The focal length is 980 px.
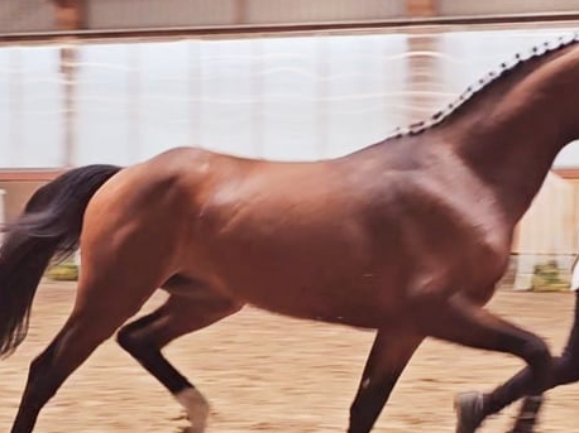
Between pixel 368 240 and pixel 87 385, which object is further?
pixel 87 385

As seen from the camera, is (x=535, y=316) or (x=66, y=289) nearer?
(x=535, y=316)

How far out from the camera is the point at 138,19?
931cm

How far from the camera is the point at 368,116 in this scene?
1056cm

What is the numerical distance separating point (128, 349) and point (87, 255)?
446 millimetres

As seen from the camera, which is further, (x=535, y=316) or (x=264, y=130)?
(x=264, y=130)

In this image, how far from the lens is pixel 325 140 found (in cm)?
1023

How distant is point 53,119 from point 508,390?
7.94 m

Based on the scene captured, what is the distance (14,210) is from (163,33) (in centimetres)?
374

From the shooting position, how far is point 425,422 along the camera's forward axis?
15.9 feet

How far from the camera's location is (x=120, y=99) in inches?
350

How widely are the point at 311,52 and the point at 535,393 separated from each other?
7832 millimetres

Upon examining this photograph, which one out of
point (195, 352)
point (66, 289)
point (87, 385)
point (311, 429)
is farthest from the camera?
point (66, 289)

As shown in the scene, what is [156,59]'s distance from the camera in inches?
398

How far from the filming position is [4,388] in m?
5.79

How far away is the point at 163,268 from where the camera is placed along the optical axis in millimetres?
3299

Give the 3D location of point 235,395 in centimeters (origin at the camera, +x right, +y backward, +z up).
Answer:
(-30, -554, -101)

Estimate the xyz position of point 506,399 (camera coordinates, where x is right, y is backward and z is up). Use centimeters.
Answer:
(74, -331, -63)

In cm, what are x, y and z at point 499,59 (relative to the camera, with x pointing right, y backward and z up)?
(215, -1005, 160)

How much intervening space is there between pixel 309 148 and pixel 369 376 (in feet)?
23.7

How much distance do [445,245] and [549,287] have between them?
7462 mm

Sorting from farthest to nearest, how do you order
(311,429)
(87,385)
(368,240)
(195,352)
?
(195,352), (87,385), (311,429), (368,240)

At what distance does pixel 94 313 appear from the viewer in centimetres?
331
